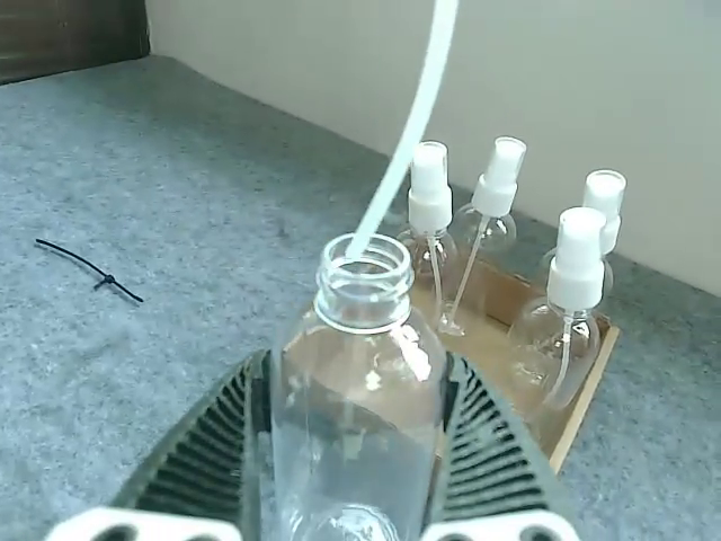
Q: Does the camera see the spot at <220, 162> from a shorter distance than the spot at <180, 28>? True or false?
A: true
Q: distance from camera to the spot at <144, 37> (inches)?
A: roughly 27.9 in
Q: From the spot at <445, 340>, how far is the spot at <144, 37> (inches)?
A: roughly 25.0 in
